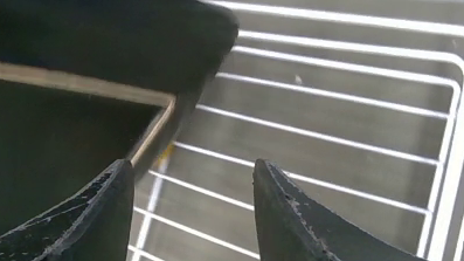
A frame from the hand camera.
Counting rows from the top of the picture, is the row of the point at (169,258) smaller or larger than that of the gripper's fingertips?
larger
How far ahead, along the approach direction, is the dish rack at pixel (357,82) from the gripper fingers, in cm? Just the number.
14.2
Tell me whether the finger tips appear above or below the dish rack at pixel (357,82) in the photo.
below
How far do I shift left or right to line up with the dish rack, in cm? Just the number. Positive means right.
+11.3
